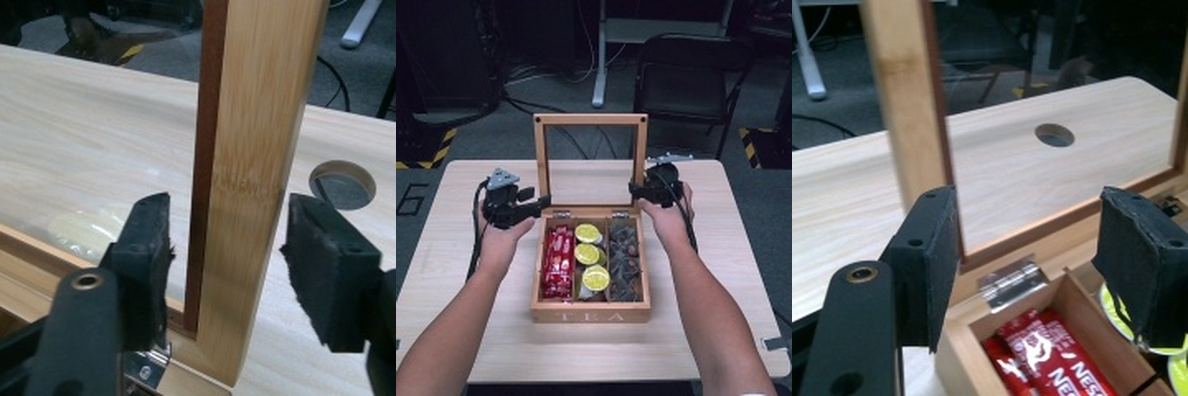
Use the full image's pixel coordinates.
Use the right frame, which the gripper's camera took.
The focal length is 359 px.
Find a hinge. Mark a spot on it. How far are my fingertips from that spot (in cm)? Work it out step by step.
Where the fingertips would meet: at (1032, 218), depth ~ 11.2 cm
Hinge: at (1014, 278), depth ~ 20.2 cm
Forward = object depth - fingertip depth = 20.2 - 11.2 = 9.0 cm
Right of the fingertips ~ -0.2 cm
Down from the fingertips ~ 3.9 cm
Total distance = sqrt(forward**2 + right**2 + down**2) = sqrt(9.0**2 + (-0.2)**2 + 3.9**2) = 9.8 cm
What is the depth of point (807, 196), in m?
0.32
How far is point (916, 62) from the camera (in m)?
0.13
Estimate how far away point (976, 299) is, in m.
0.19
